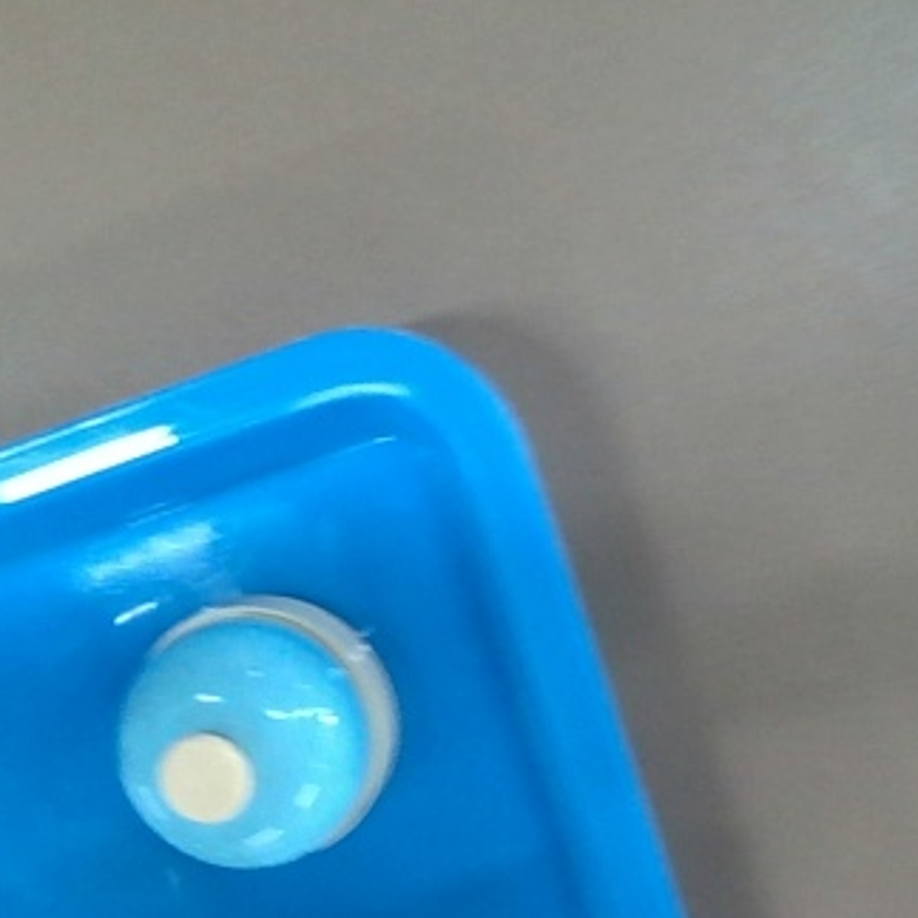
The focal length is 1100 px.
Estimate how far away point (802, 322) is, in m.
0.248
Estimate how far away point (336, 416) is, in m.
0.238
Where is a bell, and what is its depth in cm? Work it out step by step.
Pixel: (248, 737)
Edge pixels: (190, 856), (325, 613)
Span in pixels = sqrt((325 - 190)^2 + (856 - 613)^2) = 278 px
Real span: about 6.2 cm
Distance from the camera = focal length * real span / span in pixels = 1100 * 6.2 / 278 = 24.5 cm
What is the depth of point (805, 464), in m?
0.253
